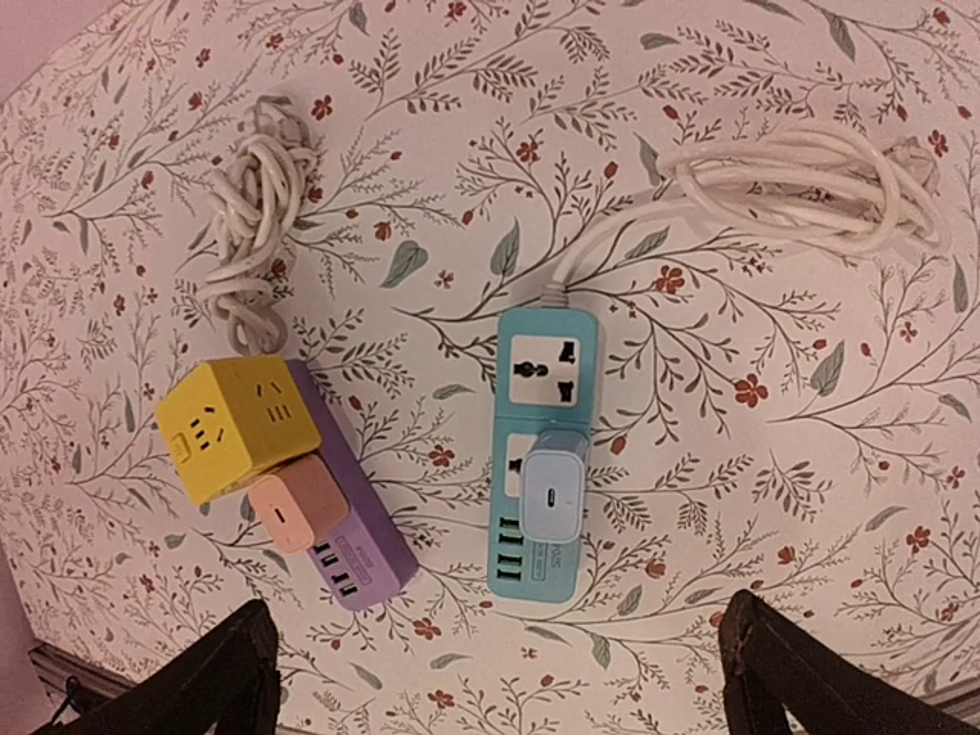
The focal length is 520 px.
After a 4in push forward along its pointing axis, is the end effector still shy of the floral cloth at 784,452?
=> yes
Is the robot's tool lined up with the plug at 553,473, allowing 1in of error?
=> no
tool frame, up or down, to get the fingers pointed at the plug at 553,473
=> In the gripper frame, the vertical direction toward the plug at 553,473 is down.
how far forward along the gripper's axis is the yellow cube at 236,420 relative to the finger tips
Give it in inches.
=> Looking down the gripper's axis, the fingertips are behind the yellow cube at 236,420 by 5.2in.
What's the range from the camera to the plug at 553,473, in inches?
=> In this image, the depth of the plug at 553,473 is roughly 8.6in.
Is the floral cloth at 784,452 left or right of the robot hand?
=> Relative to the end effector, the floral cloth at 784,452 falls on the right.
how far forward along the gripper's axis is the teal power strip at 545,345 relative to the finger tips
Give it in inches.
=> Projected onto the approach axis, the distance from the fingertips to the teal power strip at 545,345 comes to 6.8in.
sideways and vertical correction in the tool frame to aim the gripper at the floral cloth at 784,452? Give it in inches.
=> In the gripper frame, pointing the fingers straight at the floral cloth at 784,452 calls for a shift of 6.5in to the right and 2.6in down.
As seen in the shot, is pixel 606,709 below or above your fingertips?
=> In the shot, pixel 606,709 is below the fingertips.
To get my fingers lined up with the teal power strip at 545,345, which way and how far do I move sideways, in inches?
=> The left/right displacement of the teal power strip at 545,345 relative to the tool tip is 1.0in to the right.
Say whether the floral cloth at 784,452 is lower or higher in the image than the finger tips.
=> The floral cloth at 784,452 is higher in the image.
